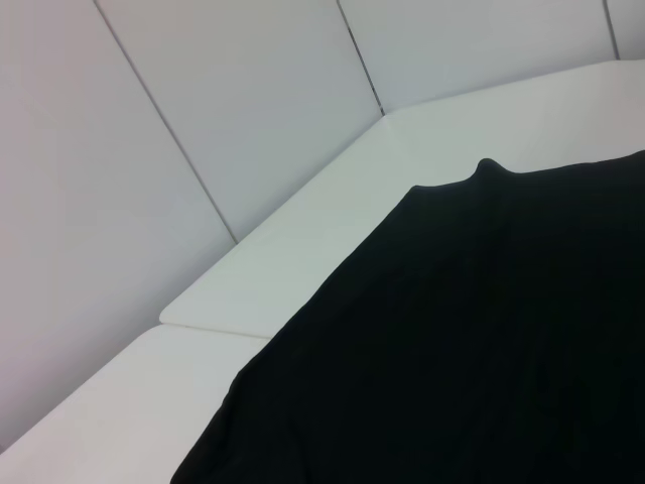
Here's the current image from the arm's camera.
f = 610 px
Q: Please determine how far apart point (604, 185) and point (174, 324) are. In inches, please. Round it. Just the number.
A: 20
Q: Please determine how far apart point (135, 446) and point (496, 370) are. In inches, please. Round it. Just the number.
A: 13
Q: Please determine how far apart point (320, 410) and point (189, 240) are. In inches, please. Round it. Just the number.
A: 18
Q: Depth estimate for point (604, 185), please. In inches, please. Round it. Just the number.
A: 23
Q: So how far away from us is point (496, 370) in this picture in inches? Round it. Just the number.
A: 17
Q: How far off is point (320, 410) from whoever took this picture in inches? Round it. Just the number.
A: 19
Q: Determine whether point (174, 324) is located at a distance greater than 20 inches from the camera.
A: yes
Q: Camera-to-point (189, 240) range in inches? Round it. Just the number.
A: 35
